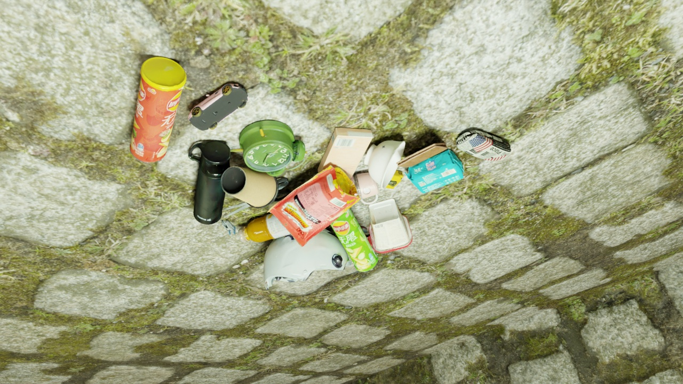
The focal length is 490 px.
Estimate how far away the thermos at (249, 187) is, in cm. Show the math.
Edges: (221, 178), (276, 196)
True span across the view ≈ 12.8 cm
Span in the image = √((276 − 221)² + (196 − 178)²) = 58 px
Depth = focal length × true span / span in the image = 490 × 12.8 / 58 = 108.1 cm
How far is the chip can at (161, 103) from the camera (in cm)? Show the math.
Edges: (165, 57), (151, 162)
True span across the view ≈ 19.1 cm
Span in the image = √((165 − 151)² + (162 − 57)²) = 106 px
Depth = focal length × true span / span in the image = 490 × 19.1 / 106 = 88.3 cm
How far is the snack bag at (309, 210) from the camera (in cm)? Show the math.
Edges: (285, 228), (348, 177)
True span across the view ≈ 19.2 cm
Span in the image = √((348 − 285)² + (228 − 177)²) = 81 px
Depth = focal length × true span / span in the image = 490 × 19.2 / 81 = 116.1 cm
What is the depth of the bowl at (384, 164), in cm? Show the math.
Edges: (396, 140), (379, 187)
True span across the view ≈ 11.4 cm
Span in the image = √((396 − 379)² + (187 − 140)²) = 50 px
Depth = focal length × true span / span in the image = 490 × 11.4 / 50 = 111.7 cm
